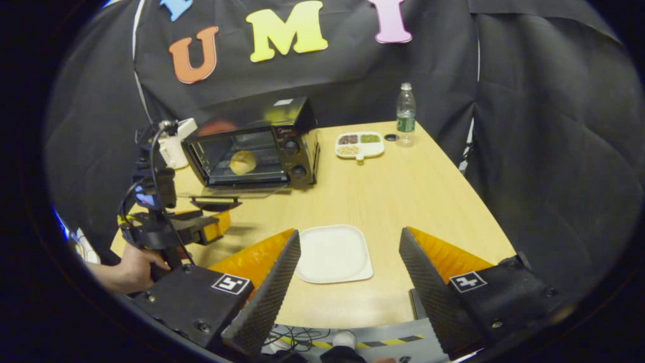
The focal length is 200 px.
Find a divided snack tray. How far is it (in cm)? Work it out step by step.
Pixel: (354, 140)
Opposite edges: (335, 146), (382, 142)
Size in the image = √((382 − 335)² + (146 − 142)²) = 47 px
Real size ≈ 15.5 cm
Distance = focal length × real size ÷ size in the image = 200 × 15.5 ÷ 47 = 66.0 cm
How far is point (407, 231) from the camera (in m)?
0.132
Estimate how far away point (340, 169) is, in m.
0.577
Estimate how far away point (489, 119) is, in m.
0.801
